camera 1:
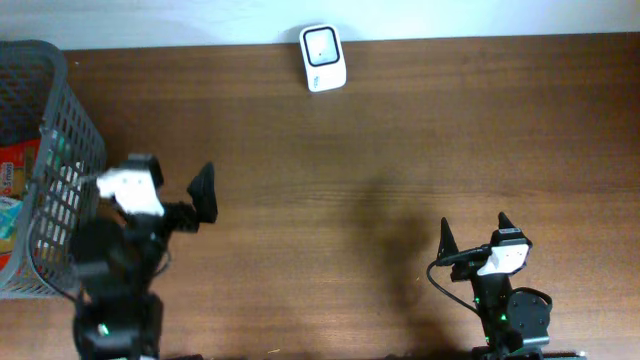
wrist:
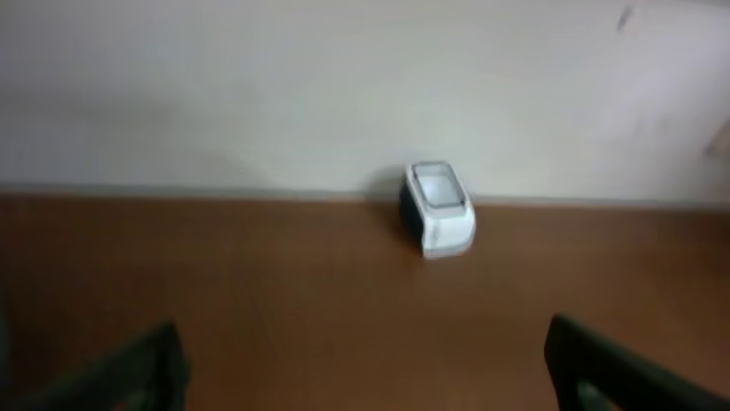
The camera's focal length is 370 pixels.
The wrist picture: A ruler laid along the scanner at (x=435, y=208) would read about 15.3 cm.
